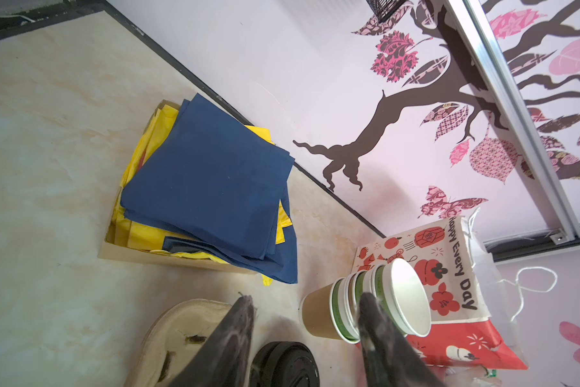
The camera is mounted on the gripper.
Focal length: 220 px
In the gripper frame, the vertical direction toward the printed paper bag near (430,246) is down.
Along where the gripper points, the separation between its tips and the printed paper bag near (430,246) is 268 millimeters.
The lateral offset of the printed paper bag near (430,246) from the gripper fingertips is 256 millimeters right.
